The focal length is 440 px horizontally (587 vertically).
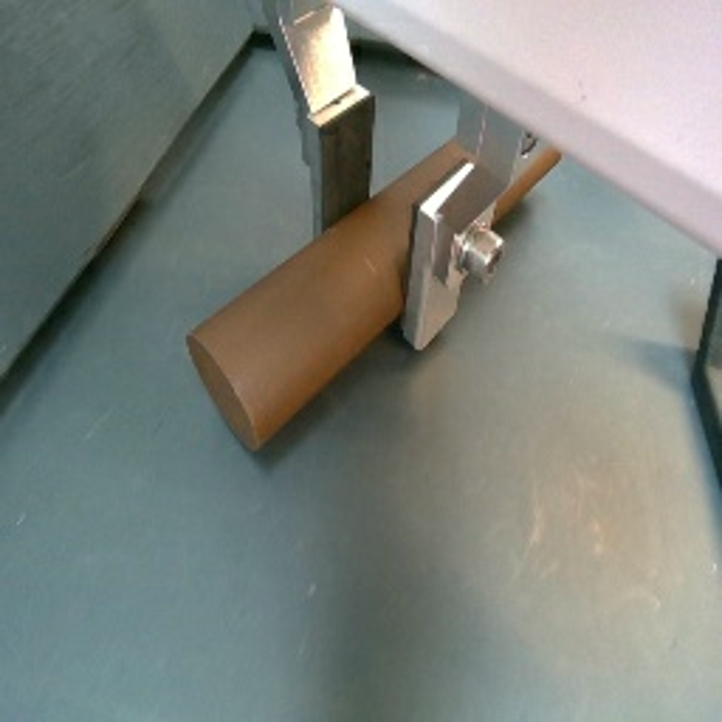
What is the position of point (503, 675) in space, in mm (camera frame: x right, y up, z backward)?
(34, -53, -99)

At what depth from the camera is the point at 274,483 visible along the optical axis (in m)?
0.122

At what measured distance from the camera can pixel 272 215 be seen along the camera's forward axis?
0.594 feet

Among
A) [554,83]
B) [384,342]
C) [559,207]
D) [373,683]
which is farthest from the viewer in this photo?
[559,207]

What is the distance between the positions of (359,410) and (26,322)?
0.105 meters

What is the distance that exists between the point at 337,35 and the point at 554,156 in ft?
0.355

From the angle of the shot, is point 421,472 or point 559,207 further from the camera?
point 559,207

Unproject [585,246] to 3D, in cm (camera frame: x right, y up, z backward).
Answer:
(9.3, 3.5, -17.5)

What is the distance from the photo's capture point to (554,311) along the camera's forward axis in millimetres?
156

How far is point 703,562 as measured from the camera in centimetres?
11.2

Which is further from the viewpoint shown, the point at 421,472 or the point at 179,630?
the point at 421,472

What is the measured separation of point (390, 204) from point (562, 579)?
101 mm

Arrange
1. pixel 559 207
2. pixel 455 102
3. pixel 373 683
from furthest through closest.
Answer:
pixel 455 102
pixel 559 207
pixel 373 683

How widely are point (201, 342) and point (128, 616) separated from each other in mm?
53

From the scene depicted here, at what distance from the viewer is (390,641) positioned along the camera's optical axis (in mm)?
102

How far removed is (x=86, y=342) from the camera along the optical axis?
0.146m

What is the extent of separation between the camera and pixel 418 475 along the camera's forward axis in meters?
0.124

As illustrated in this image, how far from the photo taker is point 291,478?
0.402 ft

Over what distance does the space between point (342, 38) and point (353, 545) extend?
11.6cm

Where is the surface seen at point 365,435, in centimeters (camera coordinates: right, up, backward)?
(0.4, -1.6, -13.0)

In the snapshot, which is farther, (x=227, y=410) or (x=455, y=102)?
(x=455, y=102)

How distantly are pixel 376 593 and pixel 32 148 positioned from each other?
155 mm

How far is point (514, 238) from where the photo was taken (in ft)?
0.580
